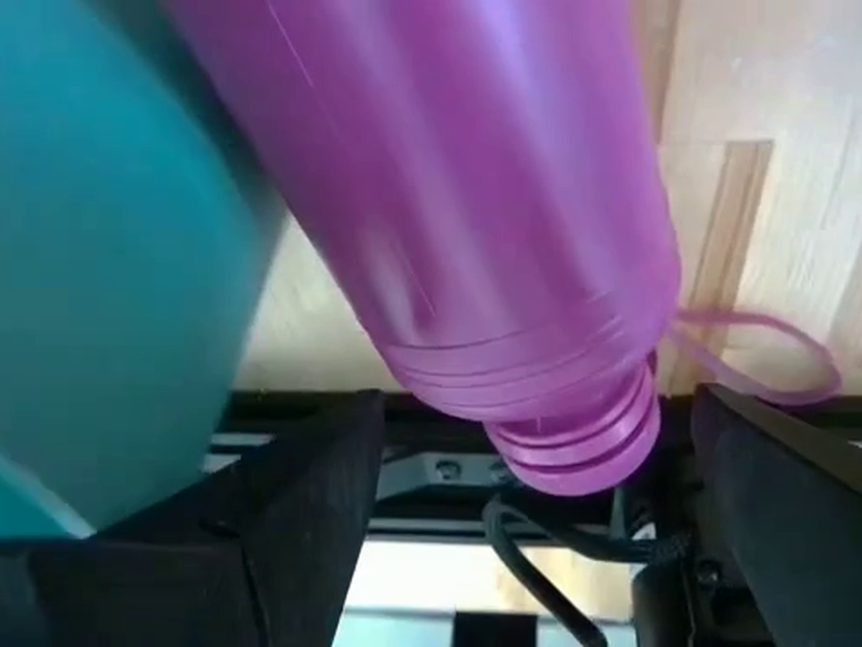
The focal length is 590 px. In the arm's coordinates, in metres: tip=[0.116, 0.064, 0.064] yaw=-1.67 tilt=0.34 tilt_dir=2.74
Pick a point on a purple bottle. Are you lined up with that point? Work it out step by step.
Purple bottle: pixel (440, 115)
Where the gripper would land: (555, 354)
Error right in the picture ≈ -0.022 m
Error up in the picture ≈ 0.048 m
Picture right, in the arm's axes = (cos(yaw), sin(yaw)) = (cos(-1.67), sin(-1.67)) = (-0.099, -0.995)
Picture up, in the arm's axes = (-sin(yaw), cos(yaw)) = (0.995, -0.099)
Move = error right * picture right + error up * picture up = -0.022 * (-0.099, -0.995) + 0.048 * (0.995, -0.099) = (0.050, 0.017) m
New position = tip + move = (0.116, 0.064) + (0.050, 0.017) = (0.166, 0.081) m
Length of the move = sqrt(0.050^2 + 0.017^2) = 0.053 m
Lined up (within 0.02 m)? 0.053 >= 0.02, so no
